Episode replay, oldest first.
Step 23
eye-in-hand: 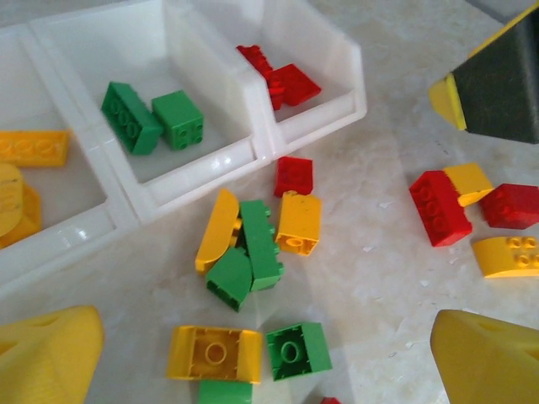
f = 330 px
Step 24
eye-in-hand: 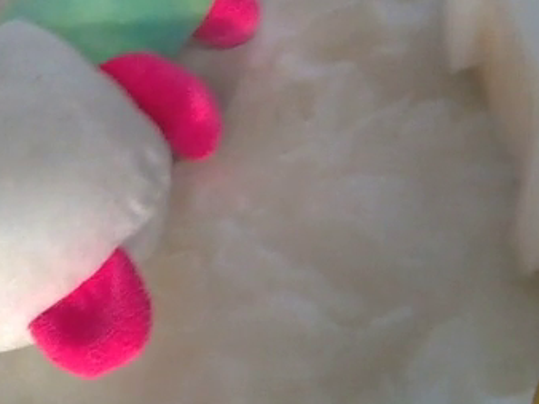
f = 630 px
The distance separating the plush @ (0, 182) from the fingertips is 113 millimetres.
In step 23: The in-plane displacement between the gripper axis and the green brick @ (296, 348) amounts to 20 millimetres to the right and 109 millimetres down.
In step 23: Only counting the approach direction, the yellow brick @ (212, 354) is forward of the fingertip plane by 80 millimetres.
